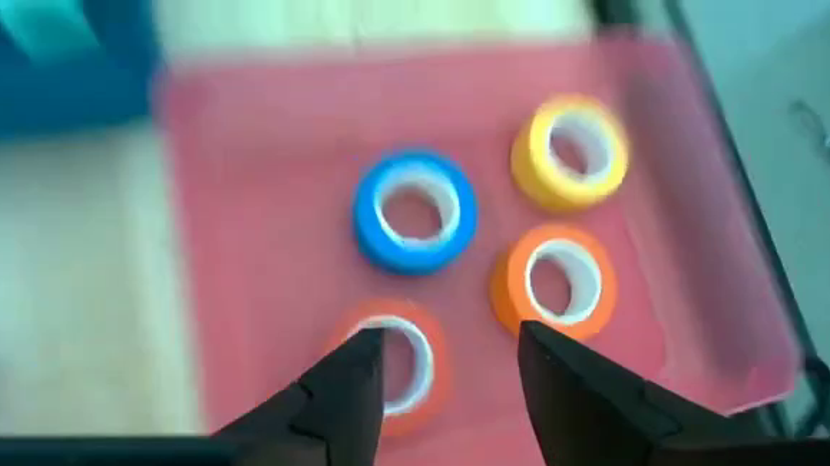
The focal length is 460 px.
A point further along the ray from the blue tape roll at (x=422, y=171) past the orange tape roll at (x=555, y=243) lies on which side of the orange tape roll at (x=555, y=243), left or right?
right
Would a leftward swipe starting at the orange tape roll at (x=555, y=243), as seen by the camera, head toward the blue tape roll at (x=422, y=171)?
yes
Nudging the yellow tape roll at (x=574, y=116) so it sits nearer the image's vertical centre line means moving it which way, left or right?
left
